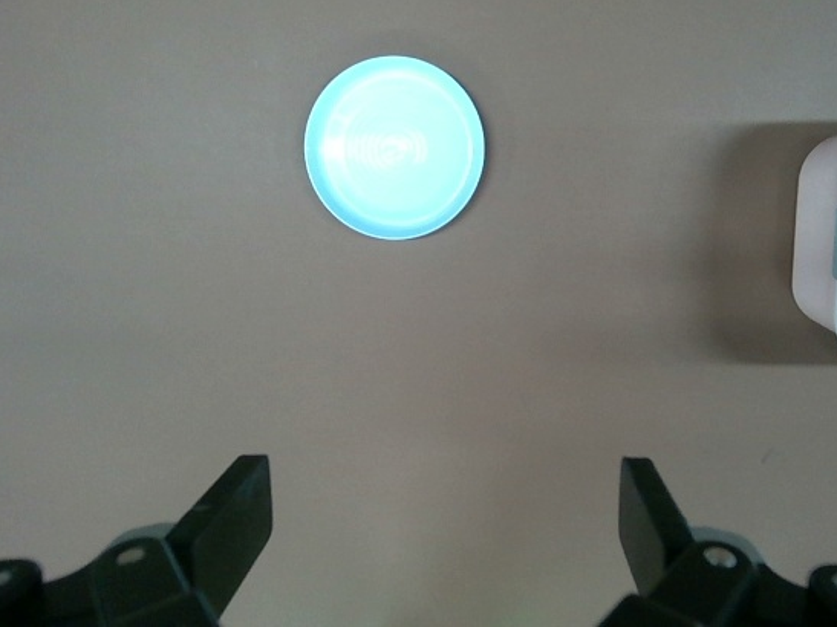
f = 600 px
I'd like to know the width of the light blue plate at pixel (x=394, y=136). 7.3 inches
